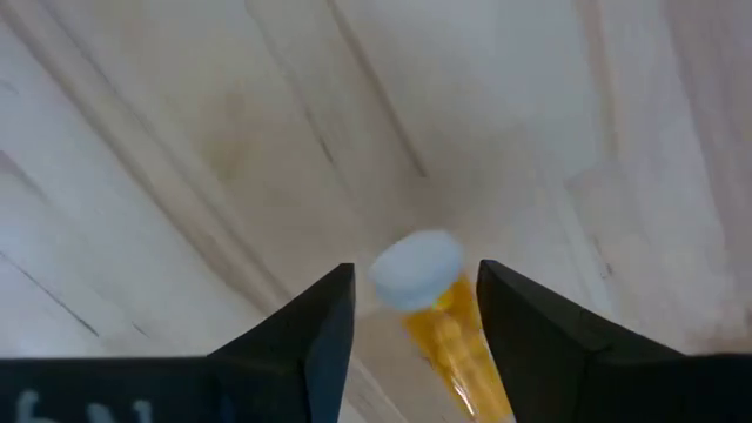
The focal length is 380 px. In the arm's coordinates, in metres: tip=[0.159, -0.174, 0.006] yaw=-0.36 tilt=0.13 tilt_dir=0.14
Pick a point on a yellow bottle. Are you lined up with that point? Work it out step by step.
Yellow bottle: pixel (424, 287)
Going straight down, the gripper lands at: (407, 254)
Gap right in the image ~ 0.006 m
Gap up in the image ~ -0.010 m
Image right, in the arm's axes = (cos(yaw), sin(yaw)) = (cos(-0.36), sin(-0.36)) = (0.936, -0.352)
Image up, in the arm's axes = (-sin(yaw), cos(yaw)) = (0.352, 0.936)
Move = gap right * image right + gap up * image up = 0.006 * (0.936, -0.352) + (-0.010) * (0.352, 0.936) = (0.002, -0.011) m
New position = tip + move = (0.159, -0.174) + (0.002, -0.011) = (0.161, -0.185) m
Distance to move = sqrt(0.002**2 + (-0.011)**2) = 0.011 m
Lined up (within 0.02 m)? 0.011 < 0.02, so yes
